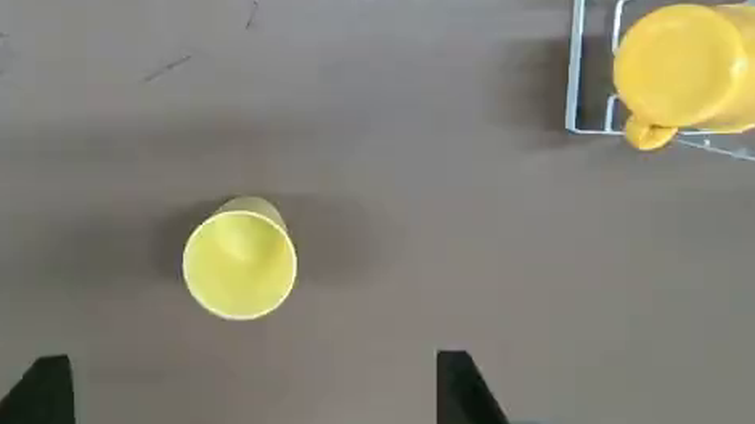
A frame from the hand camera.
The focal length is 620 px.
### Starting at the middle of the photo, does the path to the yellow cup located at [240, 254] head away from or towards the right border?
away from

### Where would the yellow cup land, bottom or top, once the image is given a quarter-turn clockwise?
top

